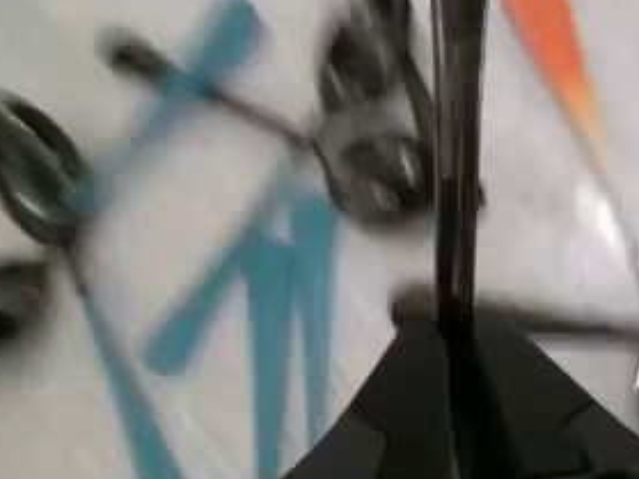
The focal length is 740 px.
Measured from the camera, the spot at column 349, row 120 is 11.0 in away.
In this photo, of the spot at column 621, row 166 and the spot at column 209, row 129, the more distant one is the spot at column 209, row 129.
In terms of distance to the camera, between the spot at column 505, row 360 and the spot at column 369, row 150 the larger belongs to the spot at column 369, row 150.
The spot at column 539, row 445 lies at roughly 2.6 in from the camera.
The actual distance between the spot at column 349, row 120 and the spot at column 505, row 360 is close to 8.0 in.
